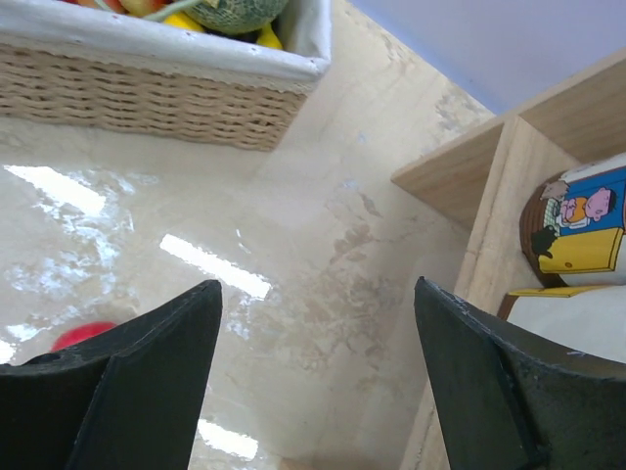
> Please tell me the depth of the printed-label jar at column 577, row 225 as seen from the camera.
Relative to the camera, the printed-label jar at column 577, row 225 sits at a depth of 0.268 metres.
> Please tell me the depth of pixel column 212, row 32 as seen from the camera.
Relative to the camera, pixel column 212, row 32 sits at a depth of 0.340 metres.
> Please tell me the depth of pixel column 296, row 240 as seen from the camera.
Relative to the camera, pixel column 296, row 240 sits at a depth of 0.471 metres.
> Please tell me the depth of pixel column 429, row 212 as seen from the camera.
Relative to the camera, pixel column 429, row 212 sits at a depth of 0.550 metres.
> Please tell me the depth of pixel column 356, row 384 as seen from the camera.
Relative to the camera, pixel column 356, row 384 sits at a depth of 0.474 metres.
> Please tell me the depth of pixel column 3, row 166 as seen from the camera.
Relative to the camera, pixel column 3, row 166 sits at a depth of 0.371 metres.
